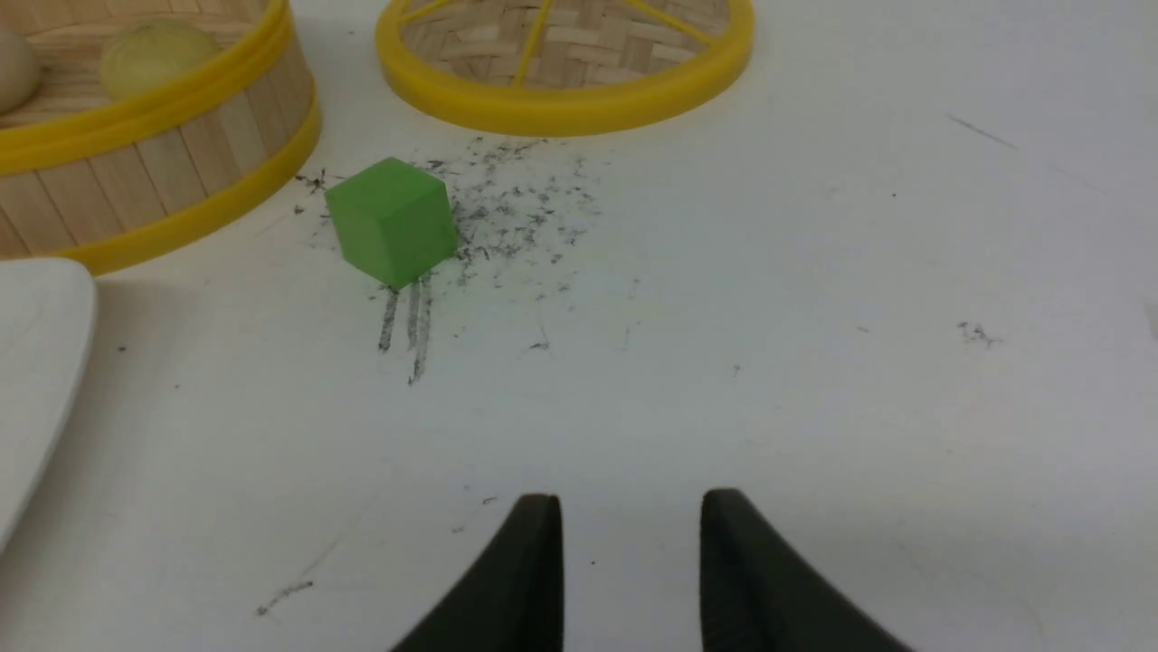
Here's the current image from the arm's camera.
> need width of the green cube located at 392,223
Close to 5.2 cm.
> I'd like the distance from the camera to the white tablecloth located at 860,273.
I'd estimate 32.9 cm.
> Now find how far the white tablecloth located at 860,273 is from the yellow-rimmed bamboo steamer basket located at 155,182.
Close to 28.8 cm.
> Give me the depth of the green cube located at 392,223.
I'd estimate 31.3 cm.
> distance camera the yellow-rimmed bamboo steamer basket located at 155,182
About 33.6 cm.
